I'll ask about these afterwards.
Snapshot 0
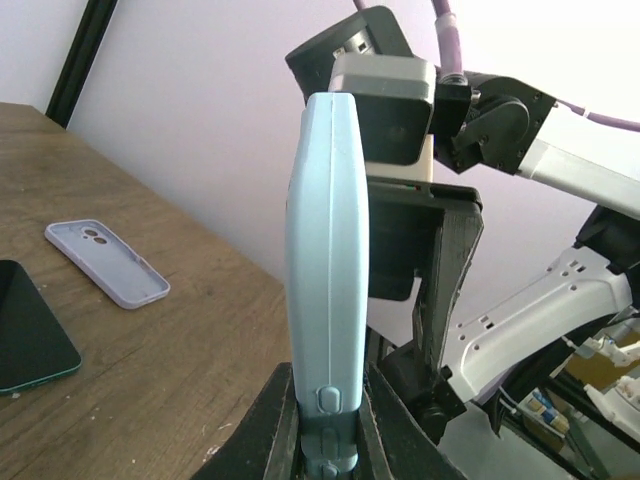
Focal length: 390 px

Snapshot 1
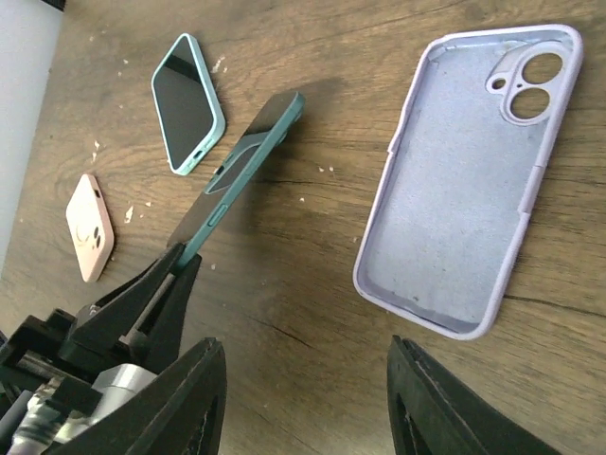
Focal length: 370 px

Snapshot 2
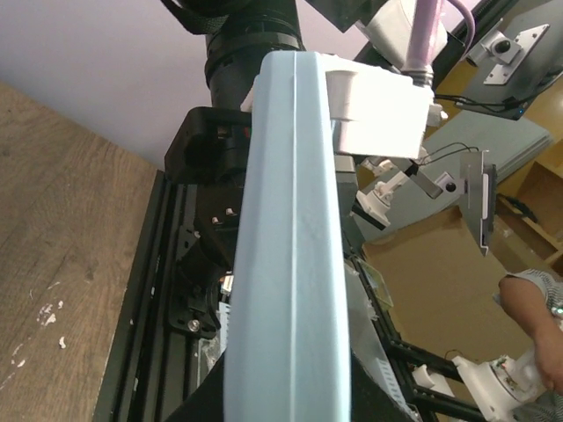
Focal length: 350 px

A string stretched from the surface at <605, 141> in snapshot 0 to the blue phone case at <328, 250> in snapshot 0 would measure thirty-three centimetres.
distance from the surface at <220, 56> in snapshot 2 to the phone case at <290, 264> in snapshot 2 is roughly fifteen centimetres
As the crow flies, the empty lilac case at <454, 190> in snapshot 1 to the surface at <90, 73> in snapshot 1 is sixty-three centimetres.
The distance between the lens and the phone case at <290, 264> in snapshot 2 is seven centimetres.
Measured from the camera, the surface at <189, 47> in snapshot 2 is sixty-one centimetres away.
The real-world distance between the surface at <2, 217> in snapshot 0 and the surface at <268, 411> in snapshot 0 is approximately fifty-three centimetres.
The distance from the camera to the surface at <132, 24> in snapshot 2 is fifty-eight centimetres.
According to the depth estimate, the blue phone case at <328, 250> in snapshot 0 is six centimetres from the camera.
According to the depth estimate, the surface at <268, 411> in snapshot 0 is seven centimetres from the camera.
